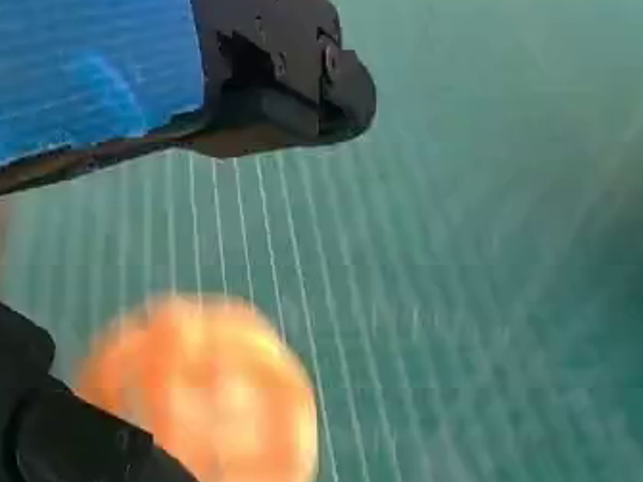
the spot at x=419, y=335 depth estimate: 27.0 centimetres
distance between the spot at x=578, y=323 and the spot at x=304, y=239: 10.4 centimetres
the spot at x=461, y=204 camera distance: 32.1 centimetres
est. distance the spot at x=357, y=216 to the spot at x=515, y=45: 15.7 centimetres
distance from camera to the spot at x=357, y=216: 31.0 centimetres
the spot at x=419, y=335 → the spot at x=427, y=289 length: 2.2 centimetres
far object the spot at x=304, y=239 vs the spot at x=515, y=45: the spot at x=515, y=45
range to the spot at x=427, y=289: 28.6 centimetres
